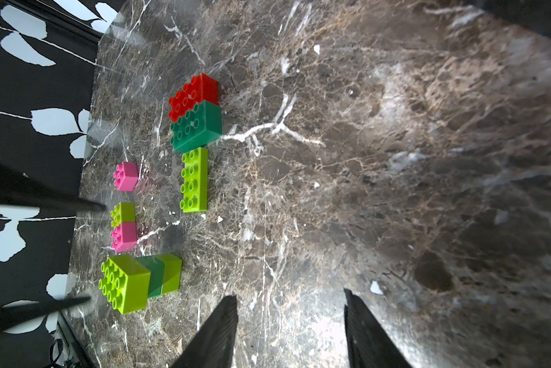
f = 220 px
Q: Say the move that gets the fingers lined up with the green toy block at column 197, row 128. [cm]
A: left: 9.4 cm and up: 3.3 cm
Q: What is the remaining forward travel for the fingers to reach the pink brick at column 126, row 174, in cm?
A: 24.2 cm
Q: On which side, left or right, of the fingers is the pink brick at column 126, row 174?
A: left
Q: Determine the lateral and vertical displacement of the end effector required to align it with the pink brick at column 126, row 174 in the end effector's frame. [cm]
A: left: 25.6 cm and down: 5.7 cm
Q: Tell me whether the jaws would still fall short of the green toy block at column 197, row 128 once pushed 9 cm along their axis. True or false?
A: true
